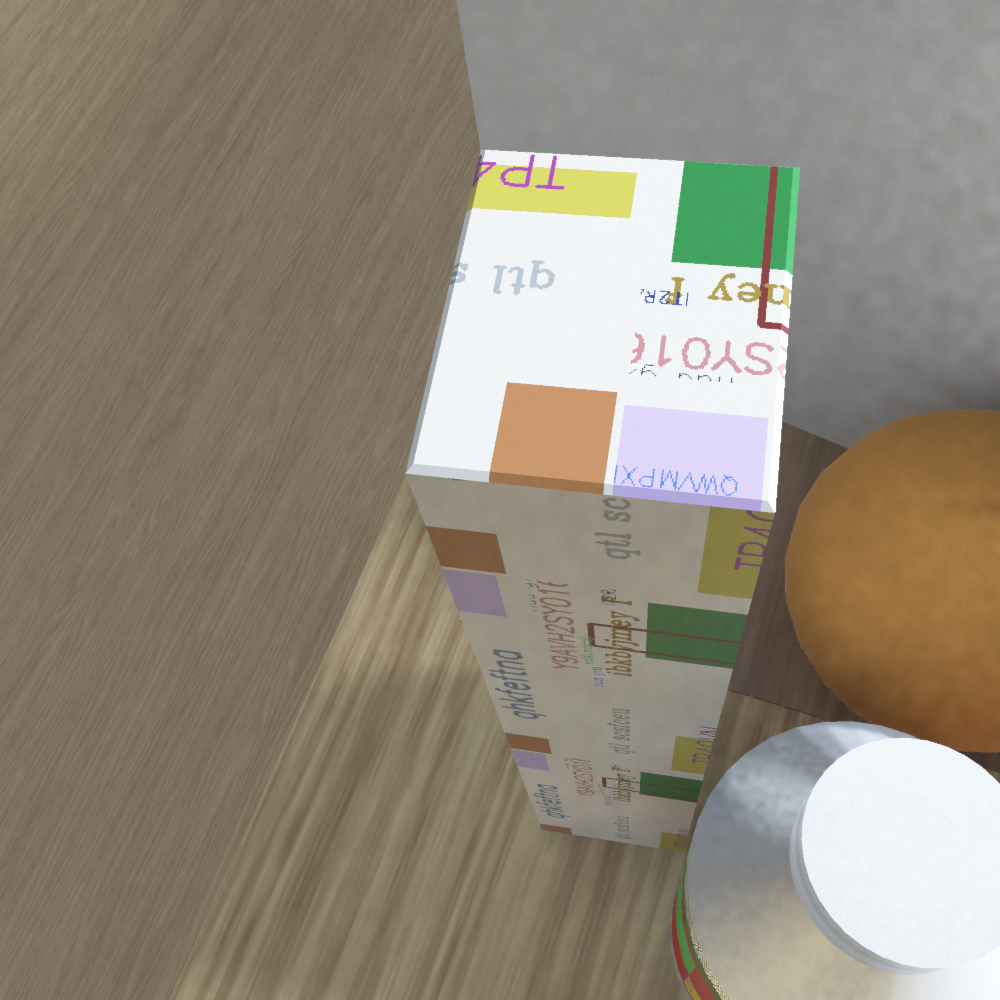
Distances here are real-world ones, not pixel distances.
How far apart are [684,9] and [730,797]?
15.3cm

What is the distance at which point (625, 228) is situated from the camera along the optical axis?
0.121 metres

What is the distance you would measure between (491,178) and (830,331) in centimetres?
18.0

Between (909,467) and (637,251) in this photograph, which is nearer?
(637,251)

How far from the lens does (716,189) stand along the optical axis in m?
0.122

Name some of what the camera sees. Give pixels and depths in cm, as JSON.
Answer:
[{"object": "box", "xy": [609, 464], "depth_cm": 10.8}]

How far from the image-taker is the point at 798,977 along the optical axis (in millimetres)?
169

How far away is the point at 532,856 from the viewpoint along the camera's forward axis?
0.284 m

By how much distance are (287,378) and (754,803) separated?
102.5 centimetres

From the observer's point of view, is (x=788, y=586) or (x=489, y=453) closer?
(x=489, y=453)

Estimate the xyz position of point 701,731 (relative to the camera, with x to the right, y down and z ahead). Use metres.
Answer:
(0.032, 0.037, 0.177)

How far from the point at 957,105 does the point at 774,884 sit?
14.5cm

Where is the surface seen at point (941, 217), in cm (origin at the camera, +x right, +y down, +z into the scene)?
(9.2, -5.9, 23.4)

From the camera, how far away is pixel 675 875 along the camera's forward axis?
278 mm

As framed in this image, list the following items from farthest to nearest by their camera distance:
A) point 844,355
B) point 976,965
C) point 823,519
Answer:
point 844,355, point 823,519, point 976,965

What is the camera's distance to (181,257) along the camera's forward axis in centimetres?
124.6

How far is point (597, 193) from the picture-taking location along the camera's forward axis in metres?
0.123

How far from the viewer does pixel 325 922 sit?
11.09 inches
